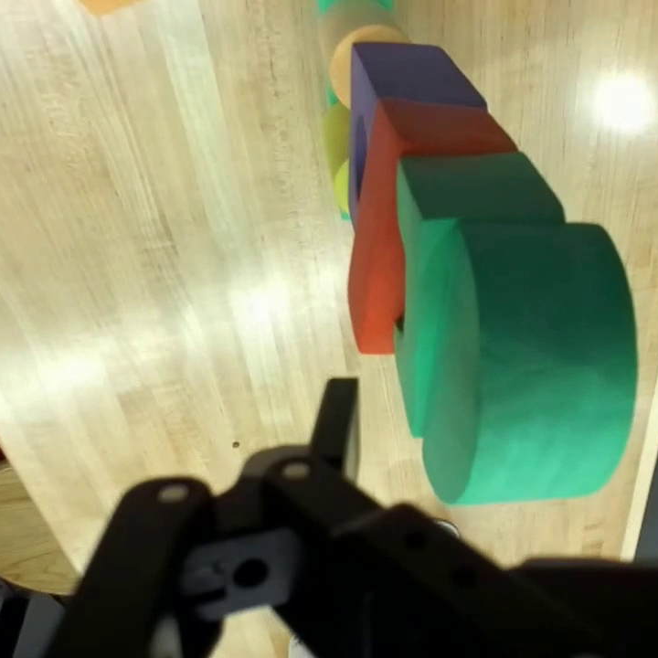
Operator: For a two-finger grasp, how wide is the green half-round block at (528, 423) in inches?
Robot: Something like 2 inches.
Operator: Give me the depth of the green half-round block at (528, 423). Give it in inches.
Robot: The depth is 6 inches.
